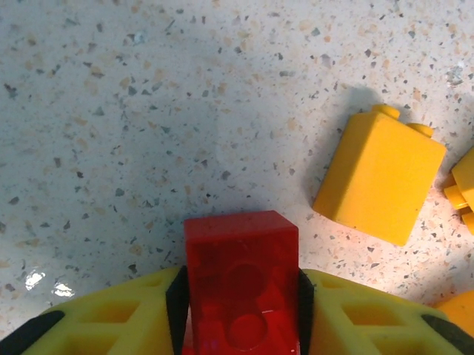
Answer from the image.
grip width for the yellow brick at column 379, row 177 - 34 mm
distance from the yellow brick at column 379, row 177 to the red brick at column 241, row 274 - 55 mm
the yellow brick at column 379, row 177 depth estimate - 95 mm
